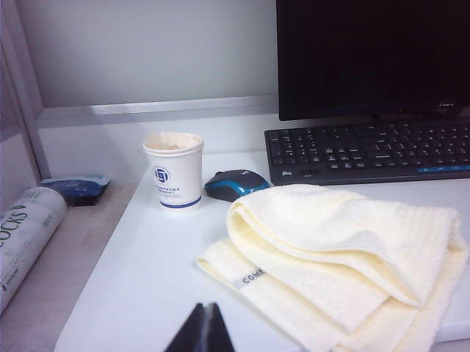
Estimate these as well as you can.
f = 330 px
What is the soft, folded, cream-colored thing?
A cloth or towel
how much distance between gripper fingers and the cloth at x=344, y=265
Give it in cm.
It's 21.9 cm.
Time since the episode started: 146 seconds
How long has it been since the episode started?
It has been 146 seconds since the episode started.
how far r the fingers from the blue mouse at x=235, y=184
Give it in cm.
35.3 cm, roughly.
would 20 cm of forward travel leave the gripper short of the paper cup at x=175, y=170
Write 1 for yes and 0 for no.
1
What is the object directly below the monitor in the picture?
It is a black computer keyboard.
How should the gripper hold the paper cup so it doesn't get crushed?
Gently, around its sides
